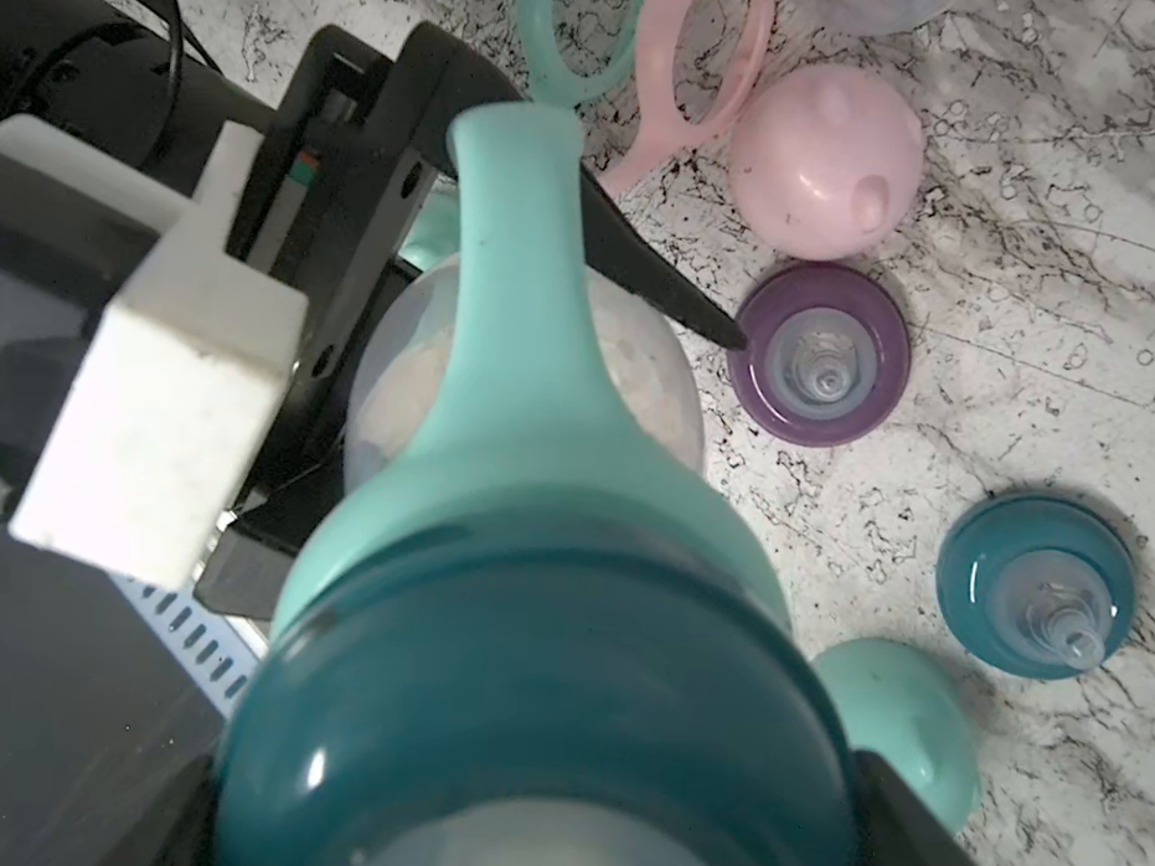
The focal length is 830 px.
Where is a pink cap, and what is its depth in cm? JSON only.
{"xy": [828, 140], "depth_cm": 27.4}
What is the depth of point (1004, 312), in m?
0.317
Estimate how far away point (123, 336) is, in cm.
9.1
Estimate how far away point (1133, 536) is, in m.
0.317
